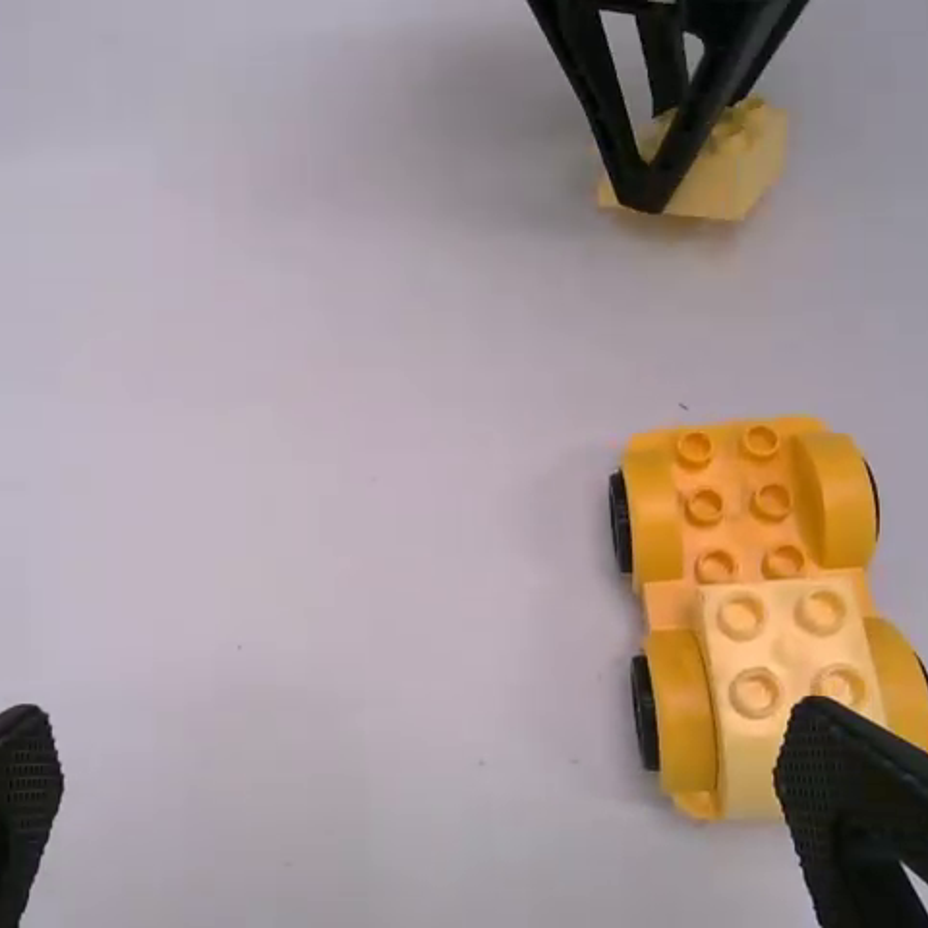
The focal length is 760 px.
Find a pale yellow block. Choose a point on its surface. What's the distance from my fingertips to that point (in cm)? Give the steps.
Where the fingertips would meet: at (420, 745), depth ≈ 9.5 cm
Pale yellow block: at (780, 638), depth ≈ 15.9 cm
Forward = object depth - fingertip depth = 15.9 - 9.5 = 6.4 cm
Right of the fingertips ≈ 7.7 cm
Down from the fingertips ≈ 0.1 cm
Straight-line distance = sqrt(forward^2 + right^2 + down^2) = sqrt(6.4^2 + 7.7^2 + 0.1^2) = 10.0 cm
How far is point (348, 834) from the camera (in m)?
0.196
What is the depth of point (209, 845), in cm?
20.3
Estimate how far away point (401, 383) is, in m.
0.247
